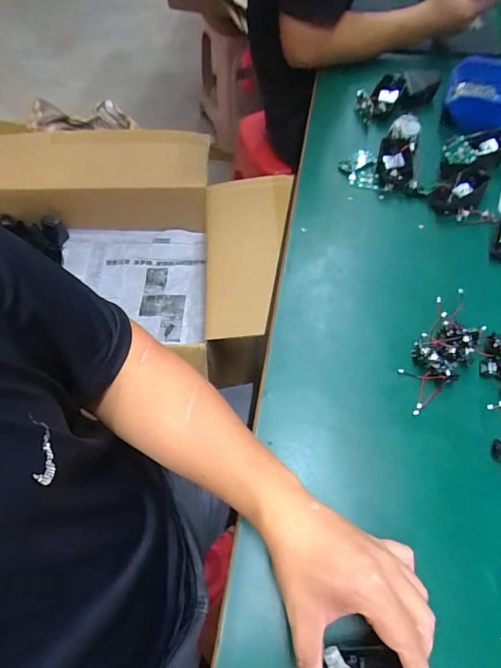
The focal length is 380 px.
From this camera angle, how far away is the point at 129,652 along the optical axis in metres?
0.312

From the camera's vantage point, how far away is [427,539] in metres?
0.345

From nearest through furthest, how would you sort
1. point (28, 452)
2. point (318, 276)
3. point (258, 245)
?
1. point (28, 452)
2. point (318, 276)
3. point (258, 245)

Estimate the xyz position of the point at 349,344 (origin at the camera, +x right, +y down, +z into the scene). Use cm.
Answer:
(11.6, 1.3, 44.6)

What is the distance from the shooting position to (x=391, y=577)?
0.911ft

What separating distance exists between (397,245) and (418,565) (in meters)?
0.367

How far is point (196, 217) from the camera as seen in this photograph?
0.782 metres

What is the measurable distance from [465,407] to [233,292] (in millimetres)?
518

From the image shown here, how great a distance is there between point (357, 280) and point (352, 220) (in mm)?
104

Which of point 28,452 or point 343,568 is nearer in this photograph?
point 28,452

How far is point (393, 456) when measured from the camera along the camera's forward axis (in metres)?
0.383

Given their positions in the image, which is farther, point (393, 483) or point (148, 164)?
point (148, 164)

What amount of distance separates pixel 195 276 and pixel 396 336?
0.481m

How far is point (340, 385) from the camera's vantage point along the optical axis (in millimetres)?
427

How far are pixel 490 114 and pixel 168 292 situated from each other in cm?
60.6

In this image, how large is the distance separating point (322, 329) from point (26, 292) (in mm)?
308

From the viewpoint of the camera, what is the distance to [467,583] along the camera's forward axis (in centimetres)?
32.4

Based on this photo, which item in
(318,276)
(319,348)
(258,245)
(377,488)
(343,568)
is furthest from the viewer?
(258,245)

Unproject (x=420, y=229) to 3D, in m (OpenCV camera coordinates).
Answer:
(0.230, -0.140, 0.520)

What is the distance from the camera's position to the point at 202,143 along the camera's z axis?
2.706ft

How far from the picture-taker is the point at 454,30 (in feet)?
2.154

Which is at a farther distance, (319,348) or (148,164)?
(148,164)

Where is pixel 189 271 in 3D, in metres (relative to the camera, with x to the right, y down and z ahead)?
(-0.127, -0.130, 0.815)
